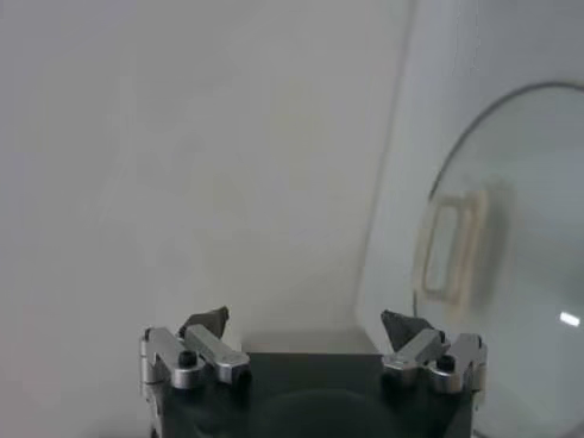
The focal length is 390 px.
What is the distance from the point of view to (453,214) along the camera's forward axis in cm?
32.0

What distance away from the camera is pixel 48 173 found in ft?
2.015

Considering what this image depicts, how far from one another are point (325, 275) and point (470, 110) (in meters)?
0.367

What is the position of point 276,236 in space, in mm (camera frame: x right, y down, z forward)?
(-26, 29, 662)

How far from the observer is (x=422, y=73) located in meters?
0.545

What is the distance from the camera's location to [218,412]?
5.13 inches

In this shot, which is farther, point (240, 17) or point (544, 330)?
point (240, 17)

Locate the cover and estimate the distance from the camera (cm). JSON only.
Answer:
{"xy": [575, 239], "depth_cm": 25.4}

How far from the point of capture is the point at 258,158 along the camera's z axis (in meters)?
0.644

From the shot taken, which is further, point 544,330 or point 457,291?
point 457,291

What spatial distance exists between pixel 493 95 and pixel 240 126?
1.250ft

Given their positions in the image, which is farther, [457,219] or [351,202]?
[351,202]

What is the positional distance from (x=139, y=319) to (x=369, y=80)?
0.553 meters

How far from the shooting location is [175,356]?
0.154m

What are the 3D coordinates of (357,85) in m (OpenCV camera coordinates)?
(0.107, -0.219, 0.642)

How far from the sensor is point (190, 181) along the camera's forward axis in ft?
2.094

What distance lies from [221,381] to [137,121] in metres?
0.560

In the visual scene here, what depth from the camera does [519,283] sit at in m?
0.298
